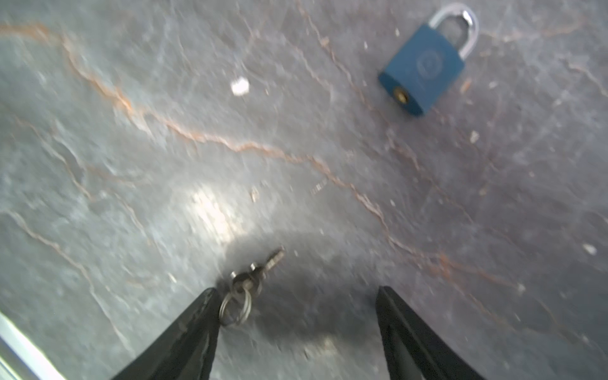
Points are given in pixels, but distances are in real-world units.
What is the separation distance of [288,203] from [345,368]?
0.078m

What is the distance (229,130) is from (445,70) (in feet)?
0.306

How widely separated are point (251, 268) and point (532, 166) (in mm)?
135

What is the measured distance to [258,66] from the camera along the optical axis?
0.096 m

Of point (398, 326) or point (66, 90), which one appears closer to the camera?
point (398, 326)

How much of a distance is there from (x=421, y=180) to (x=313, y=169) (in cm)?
4.9

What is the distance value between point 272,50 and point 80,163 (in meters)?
0.101

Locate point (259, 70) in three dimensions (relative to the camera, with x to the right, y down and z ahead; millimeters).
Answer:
(-18, -47, 96)

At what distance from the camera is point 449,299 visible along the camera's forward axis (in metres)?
0.098

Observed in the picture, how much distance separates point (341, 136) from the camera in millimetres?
96

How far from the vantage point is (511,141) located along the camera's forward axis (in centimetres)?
9.5

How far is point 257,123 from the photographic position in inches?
3.82

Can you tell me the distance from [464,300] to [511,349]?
0.031 meters

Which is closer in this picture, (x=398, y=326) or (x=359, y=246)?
(x=398, y=326)

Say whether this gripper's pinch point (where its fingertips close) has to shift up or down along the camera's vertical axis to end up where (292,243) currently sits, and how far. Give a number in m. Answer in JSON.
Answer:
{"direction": "up", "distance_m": 0.024}

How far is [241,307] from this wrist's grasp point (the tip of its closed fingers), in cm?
2.7

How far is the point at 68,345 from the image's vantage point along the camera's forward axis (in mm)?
102

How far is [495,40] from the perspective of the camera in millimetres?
94

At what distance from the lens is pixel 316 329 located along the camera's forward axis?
0.100 metres

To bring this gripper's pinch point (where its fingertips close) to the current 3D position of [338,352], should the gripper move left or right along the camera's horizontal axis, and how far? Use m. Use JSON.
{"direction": "right", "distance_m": 0.019}

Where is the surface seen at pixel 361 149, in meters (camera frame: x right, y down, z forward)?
(0.029, -0.014, 0.097)

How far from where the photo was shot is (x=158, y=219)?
3.90 inches

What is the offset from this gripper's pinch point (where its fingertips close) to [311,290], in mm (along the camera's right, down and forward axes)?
(7, -3, 5)

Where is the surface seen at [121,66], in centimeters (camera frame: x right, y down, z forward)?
(-8.1, -4.9, 9.7)
